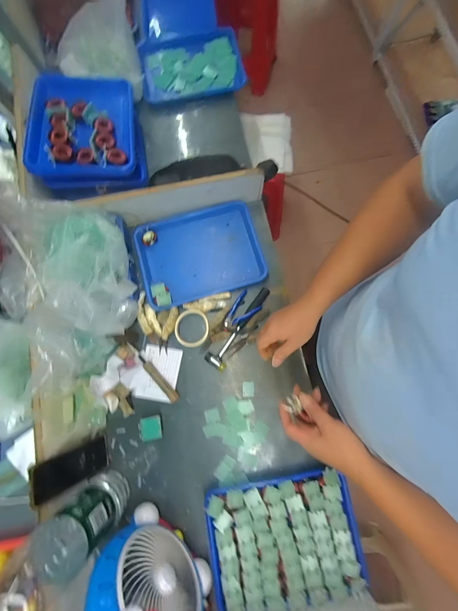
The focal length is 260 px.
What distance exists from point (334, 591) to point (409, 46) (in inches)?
108.17

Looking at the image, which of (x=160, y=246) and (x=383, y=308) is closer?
(x=383, y=308)

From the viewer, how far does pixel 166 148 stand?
33.34 inches

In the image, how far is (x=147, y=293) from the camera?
0.706 metres

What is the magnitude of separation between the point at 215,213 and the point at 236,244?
0.111m

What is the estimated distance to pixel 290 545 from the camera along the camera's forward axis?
0.570 m

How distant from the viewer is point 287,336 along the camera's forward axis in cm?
46.4

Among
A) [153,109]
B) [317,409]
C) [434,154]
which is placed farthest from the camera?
[153,109]

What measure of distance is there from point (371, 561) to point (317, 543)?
0.799 meters

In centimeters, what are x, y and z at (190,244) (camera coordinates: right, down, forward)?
(-10.9, -18.1, 74.0)

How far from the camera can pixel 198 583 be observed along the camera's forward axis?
553 mm

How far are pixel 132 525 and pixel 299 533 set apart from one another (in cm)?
36.1

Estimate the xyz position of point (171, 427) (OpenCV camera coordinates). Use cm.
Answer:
(-14.8, 31.2, 68.0)

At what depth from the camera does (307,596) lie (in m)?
0.552

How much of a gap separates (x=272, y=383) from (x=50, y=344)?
0.501 meters

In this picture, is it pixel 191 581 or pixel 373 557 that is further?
pixel 373 557

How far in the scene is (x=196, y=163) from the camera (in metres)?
0.684

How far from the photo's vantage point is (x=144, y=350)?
0.691 m

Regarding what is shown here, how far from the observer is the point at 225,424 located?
65.9cm

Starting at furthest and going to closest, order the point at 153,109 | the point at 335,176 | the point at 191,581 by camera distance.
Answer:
1. the point at 335,176
2. the point at 153,109
3. the point at 191,581

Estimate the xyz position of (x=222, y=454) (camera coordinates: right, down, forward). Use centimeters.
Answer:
(-1.4, 36.4, 64.5)

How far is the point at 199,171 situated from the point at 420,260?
0.624 m

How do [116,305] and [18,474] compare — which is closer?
[116,305]
